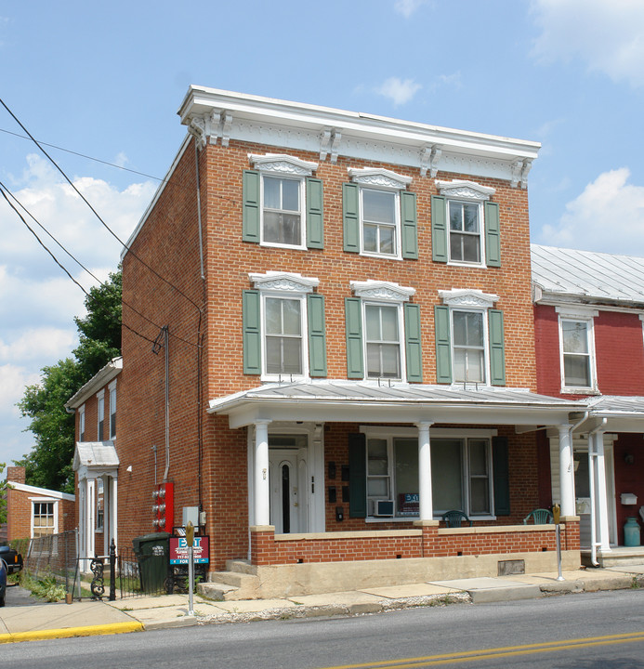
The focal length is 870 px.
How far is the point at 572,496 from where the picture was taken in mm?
18344

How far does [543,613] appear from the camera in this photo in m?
12.0

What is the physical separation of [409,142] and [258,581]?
1039 centimetres

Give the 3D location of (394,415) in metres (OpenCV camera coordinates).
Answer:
(1.43, 1.61, 17.20)

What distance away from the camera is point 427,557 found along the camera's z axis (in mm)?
16672

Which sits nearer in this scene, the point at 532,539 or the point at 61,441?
the point at 532,539

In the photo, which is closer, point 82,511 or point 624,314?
point 624,314

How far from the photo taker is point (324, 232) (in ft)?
62.6

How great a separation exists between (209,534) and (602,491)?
8423 millimetres

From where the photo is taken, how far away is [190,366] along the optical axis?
18.8m

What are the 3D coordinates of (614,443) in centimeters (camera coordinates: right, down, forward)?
(715, 267, 2122)

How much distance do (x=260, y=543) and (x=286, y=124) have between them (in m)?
8.86

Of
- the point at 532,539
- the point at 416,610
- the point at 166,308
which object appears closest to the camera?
the point at 416,610

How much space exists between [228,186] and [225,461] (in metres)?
5.71

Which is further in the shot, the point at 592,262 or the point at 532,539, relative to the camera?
the point at 592,262

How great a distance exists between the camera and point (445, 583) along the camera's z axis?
1587cm

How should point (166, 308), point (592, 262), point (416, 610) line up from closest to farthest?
point (416, 610)
point (166, 308)
point (592, 262)

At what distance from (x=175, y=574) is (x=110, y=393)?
1249cm

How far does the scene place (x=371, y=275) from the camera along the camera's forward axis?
63.6 ft

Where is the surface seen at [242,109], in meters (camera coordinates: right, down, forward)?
(-1.65, -4.66, 17.98)

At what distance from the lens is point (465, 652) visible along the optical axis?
8.99 m

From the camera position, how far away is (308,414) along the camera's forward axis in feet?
53.9

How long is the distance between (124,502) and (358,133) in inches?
484
